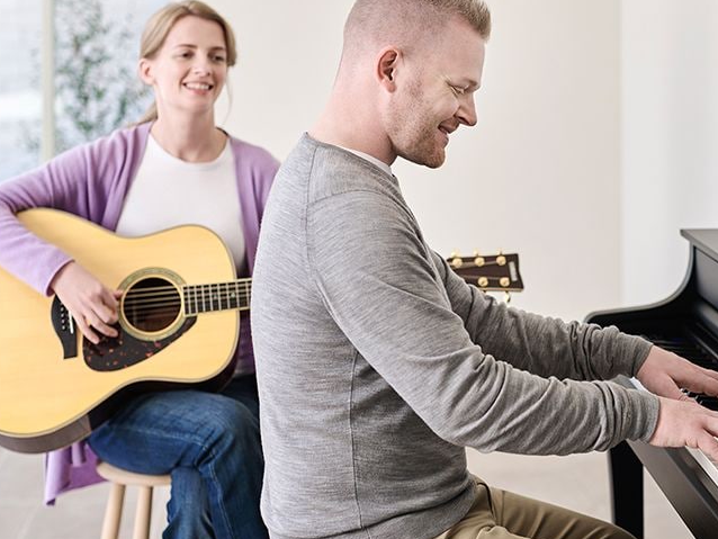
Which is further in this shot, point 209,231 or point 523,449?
point 209,231

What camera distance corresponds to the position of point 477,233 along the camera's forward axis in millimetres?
4127

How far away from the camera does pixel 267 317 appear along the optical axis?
5.09ft

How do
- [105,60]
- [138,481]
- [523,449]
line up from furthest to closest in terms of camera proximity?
[105,60]
[138,481]
[523,449]

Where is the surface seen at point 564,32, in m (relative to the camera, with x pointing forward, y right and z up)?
(4.05, 0.70, 0.80)

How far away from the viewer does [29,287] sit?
2.38 metres

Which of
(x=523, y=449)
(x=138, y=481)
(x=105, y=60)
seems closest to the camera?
(x=523, y=449)

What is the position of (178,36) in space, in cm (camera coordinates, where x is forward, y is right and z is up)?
(260, -39, 51)

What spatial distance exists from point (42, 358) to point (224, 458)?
17.3 inches

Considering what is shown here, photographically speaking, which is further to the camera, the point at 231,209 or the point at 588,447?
the point at 231,209

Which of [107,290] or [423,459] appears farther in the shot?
[107,290]

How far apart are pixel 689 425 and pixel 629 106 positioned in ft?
8.86

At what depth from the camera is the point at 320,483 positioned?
5.06 ft

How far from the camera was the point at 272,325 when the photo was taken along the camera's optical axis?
1.54 metres

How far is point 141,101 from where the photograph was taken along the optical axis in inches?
168

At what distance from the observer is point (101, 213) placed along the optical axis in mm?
2566

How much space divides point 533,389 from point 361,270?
25 centimetres

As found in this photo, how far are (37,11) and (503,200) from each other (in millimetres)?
1759

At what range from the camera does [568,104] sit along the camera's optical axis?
409 centimetres

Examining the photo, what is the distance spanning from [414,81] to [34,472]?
2.65 meters

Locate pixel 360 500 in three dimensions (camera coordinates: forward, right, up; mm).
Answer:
(1538, 2, -296)

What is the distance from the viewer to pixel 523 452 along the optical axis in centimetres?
147

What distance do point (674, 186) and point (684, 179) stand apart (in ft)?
0.35
